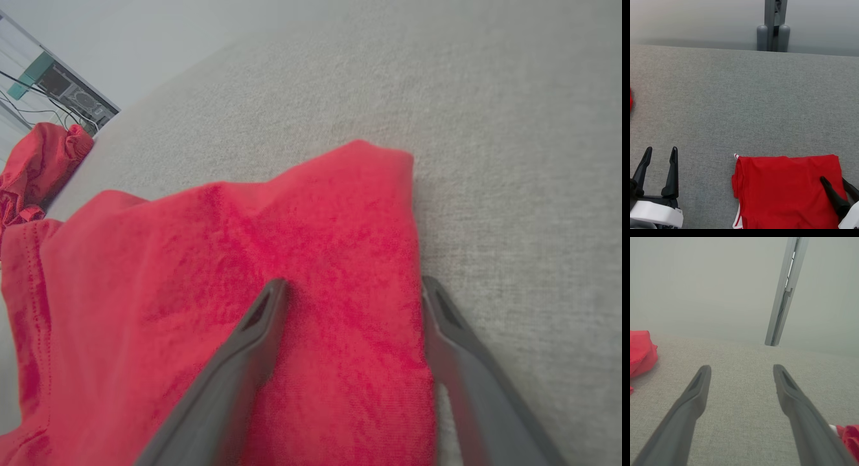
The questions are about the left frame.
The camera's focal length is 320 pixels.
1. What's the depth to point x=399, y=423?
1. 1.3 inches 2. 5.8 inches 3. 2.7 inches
3. 2.7 inches
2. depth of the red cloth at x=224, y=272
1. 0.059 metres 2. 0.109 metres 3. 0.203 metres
2. 0.109 metres
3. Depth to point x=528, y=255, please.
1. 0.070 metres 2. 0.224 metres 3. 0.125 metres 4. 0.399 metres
1. 0.070 metres
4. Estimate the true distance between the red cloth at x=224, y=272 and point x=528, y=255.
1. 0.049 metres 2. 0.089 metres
2. 0.089 metres
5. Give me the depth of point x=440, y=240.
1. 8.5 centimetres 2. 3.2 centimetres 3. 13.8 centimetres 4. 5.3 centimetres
1. 8.5 centimetres
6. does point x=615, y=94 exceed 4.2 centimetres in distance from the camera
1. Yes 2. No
1. Yes
